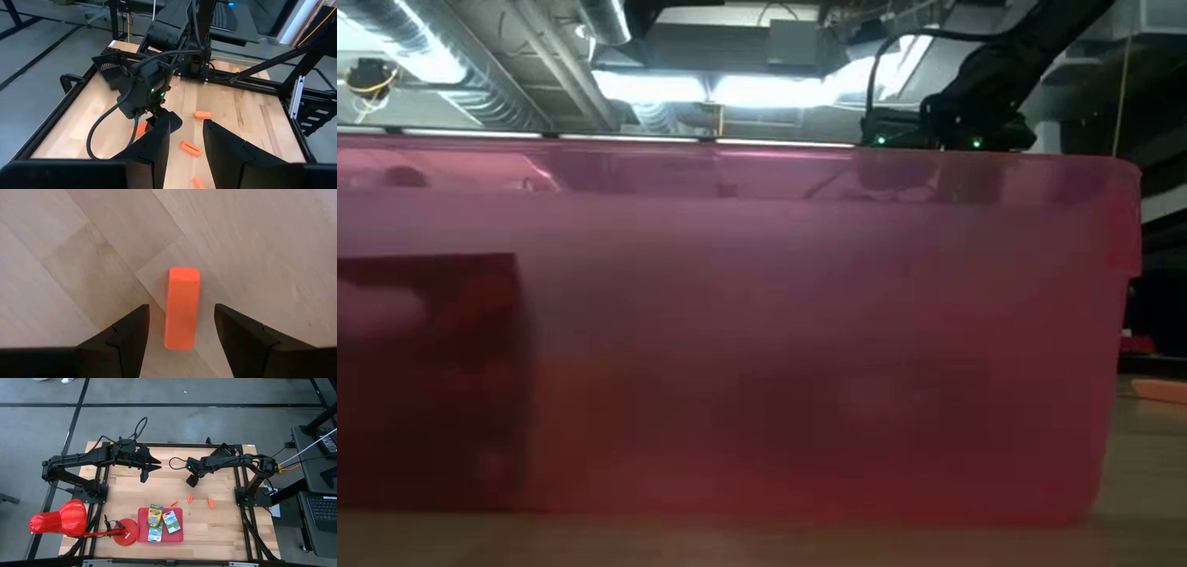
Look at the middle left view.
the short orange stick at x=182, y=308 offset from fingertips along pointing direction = 8mm
